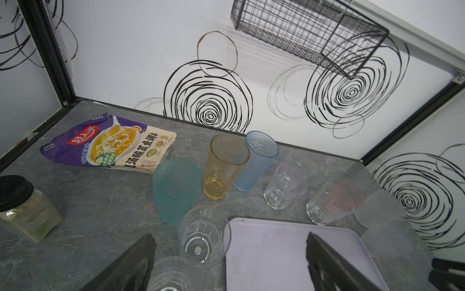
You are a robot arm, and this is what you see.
To reach the teal tumbler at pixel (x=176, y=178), what x, y, z offset in centimetres should be added to the fingertip position? Axes are the camera's: x right, y down, z forward.
(-9.4, 0.0, 18.6)

vector from the fingertips to the soup packet, camera axes (x right, y down, z forward), in centimetres?
(-29.0, -6.2, 29.6)

